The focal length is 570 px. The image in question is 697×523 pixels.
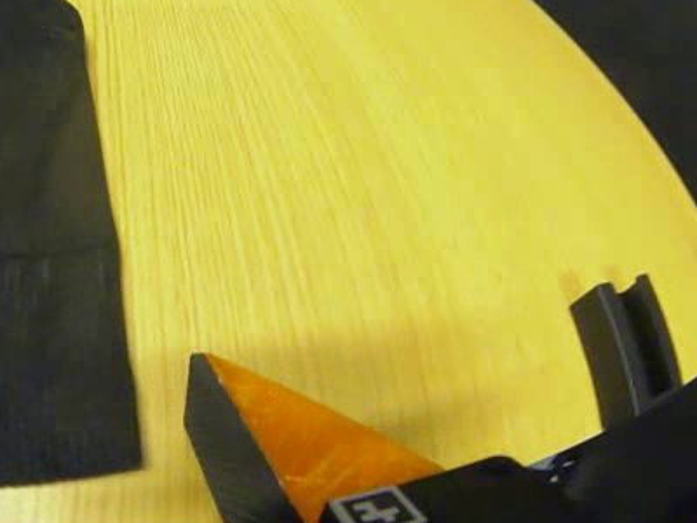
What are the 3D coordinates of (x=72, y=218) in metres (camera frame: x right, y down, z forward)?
(-0.090, -0.016, 0.171)

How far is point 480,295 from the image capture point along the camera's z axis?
239mm

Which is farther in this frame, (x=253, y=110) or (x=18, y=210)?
(x=253, y=110)

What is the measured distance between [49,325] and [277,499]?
95mm

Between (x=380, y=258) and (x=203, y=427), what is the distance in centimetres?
10.7

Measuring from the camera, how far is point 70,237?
6.58 inches

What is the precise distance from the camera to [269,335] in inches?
7.18

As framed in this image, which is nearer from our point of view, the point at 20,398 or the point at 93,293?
the point at 20,398

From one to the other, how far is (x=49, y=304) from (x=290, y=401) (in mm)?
80

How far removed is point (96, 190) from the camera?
18.2 cm

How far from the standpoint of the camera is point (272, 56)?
283 millimetres

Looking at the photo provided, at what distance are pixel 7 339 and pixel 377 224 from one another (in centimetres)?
14.8

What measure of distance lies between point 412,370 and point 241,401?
0.086 meters

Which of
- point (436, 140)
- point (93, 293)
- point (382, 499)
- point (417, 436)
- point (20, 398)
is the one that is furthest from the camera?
point (436, 140)

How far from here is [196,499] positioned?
0.144 m

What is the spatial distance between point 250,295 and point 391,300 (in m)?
0.056

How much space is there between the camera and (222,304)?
0.595ft

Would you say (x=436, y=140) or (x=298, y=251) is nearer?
(x=298, y=251)

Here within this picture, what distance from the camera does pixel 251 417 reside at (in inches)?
4.85

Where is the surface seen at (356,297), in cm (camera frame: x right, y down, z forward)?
(0.3, 1.4, 20.7)

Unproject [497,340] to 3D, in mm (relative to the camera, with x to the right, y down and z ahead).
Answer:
(65, 36, 229)

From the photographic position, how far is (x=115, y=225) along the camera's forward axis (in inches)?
7.10

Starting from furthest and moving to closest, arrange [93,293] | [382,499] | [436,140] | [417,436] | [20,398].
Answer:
[436,140]
[417,436]
[93,293]
[20,398]
[382,499]
